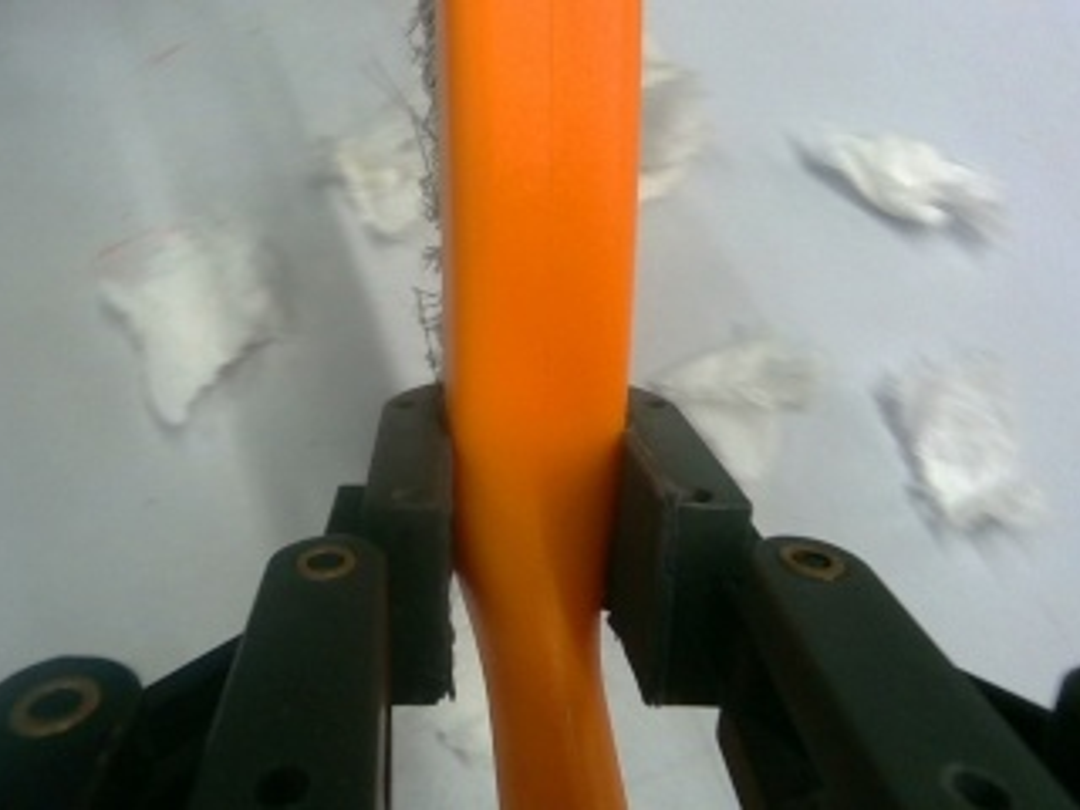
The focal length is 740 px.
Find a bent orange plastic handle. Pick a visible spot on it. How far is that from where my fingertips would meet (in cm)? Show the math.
Where the fingertips would meet: pixel (515, 460), depth: about 11.2 cm
Bent orange plastic handle: pixel (541, 59), depth: about 7.8 cm
Forward = object depth - fingertip depth = 7.8 - 11.2 = -3.4 cm
Right of the fingertips: about 0.0 cm
Down from the fingertips: about -4.6 cm
Straight-line distance = sqrt(forward^2 + right^2 + down^2) = sqrt((-3.4)^2 + 0.0^2 + (-4.6)^2) = 5.7 cm
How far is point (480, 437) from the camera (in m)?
0.089
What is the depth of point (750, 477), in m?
0.209
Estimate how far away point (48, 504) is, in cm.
19.3
